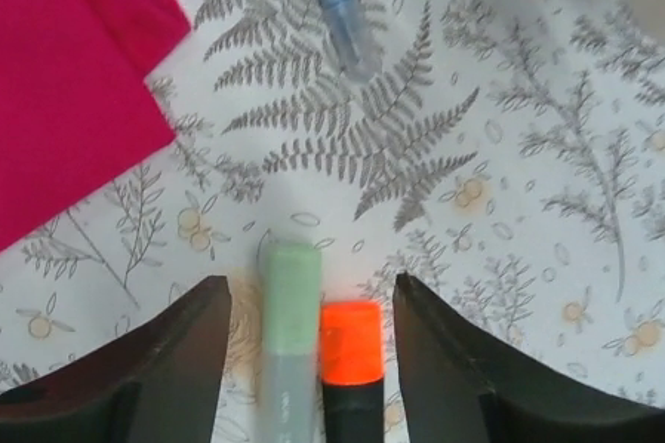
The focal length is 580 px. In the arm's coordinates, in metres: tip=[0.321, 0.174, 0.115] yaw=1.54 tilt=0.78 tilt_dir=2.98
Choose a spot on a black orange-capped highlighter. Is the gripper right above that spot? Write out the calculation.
Black orange-capped highlighter: pixel (350, 329)
Where the gripper would land: (283, 239)
Offset right in the image ≈ 0.028 m
Offset up in the image ≈ -0.039 m
Image right, in the arm's axes = (cos(yaw), sin(yaw)) = (cos(1.54), sin(1.54)) = (0.031, 1.000)
Image up, in the arm's axes = (-sin(yaw), cos(yaw)) = (-1.000, 0.031)
Move = offset right × image right + offset up × image up = 0.028 × (0.031, 1.000) + (-0.039) × (-1.000, 0.031) = (0.040, 0.027) m
Goal = tip + move = (0.321, 0.174) + (0.040, 0.027) = (0.361, 0.201) m
Distance to move = √(0.040² + 0.027²) = 0.048 m
Lined up (within 0.02 m)? 0.048 ≥ 0.02, so no
